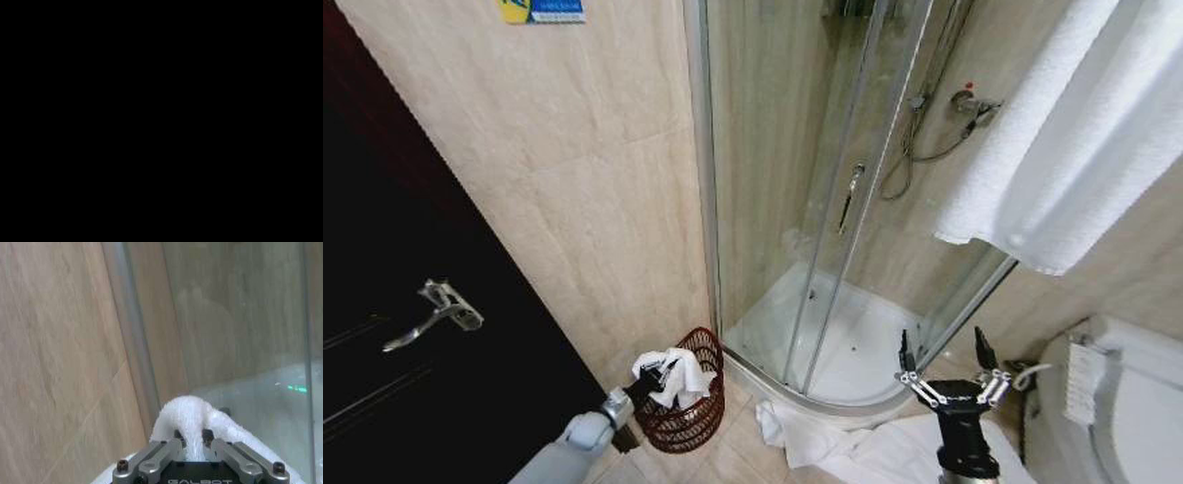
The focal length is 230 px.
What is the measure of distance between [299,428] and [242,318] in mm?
242

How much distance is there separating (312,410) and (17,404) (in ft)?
1.826

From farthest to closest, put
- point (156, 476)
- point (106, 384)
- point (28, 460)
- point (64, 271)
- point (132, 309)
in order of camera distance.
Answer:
point (132, 309), point (106, 384), point (64, 271), point (28, 460), point (156, 476)

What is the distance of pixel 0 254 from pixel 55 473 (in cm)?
17.9

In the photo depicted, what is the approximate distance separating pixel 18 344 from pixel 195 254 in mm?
343

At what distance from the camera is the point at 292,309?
45.9 centimetres

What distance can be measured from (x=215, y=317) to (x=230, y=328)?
37 mm

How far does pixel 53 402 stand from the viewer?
0.918ft

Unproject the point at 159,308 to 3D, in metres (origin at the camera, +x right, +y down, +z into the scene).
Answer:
(-0.003, -0.088, 0.498)

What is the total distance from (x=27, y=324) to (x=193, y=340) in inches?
12.95

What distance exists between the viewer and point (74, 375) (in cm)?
32.3

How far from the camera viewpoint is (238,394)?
519mm

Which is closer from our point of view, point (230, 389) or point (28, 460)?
point (28, 460)

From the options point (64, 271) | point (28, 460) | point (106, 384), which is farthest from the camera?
point (106, 384)

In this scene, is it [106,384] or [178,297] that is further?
[178,297]

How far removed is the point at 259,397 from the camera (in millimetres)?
513

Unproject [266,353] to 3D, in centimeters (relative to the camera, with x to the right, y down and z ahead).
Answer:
(23.1, -1.6, 48.8)

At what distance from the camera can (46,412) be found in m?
0.268

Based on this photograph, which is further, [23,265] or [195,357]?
[195,357]

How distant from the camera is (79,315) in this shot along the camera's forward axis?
35.0cm

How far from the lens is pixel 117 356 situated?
45.8 centimetres

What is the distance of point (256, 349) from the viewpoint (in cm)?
48.9

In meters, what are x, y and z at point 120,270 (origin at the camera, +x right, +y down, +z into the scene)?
(-0.080, -0.138, 0.467)
